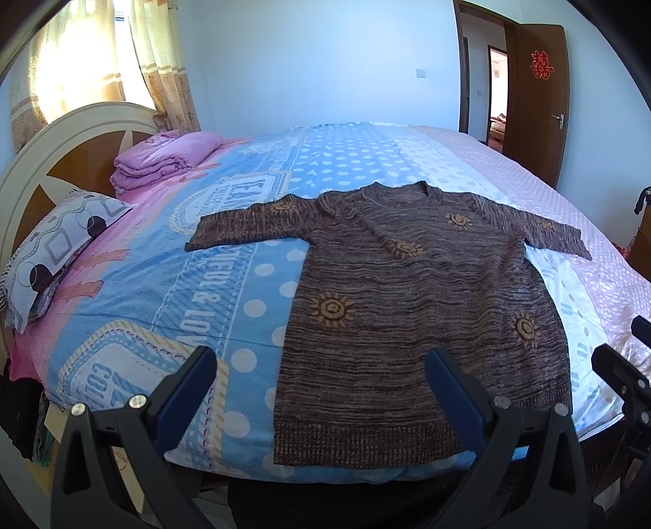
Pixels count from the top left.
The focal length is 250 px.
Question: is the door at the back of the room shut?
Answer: No, the door is standing open.

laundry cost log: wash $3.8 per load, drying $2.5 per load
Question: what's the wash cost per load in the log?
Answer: The wash costs $3.8 per load.

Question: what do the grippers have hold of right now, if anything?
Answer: Nothing, they look empty.

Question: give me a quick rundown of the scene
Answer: It's a bedroom with a garment laid out flat on a bed with a blue patterned cover. A folded blanket and a pillow are near the headboard, with curtains over a window behind. Dark robot arms come in from the lower part of the view.

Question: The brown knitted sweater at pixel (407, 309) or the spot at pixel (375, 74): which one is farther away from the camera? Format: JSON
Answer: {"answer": "spot at pixel (375, 74)"}

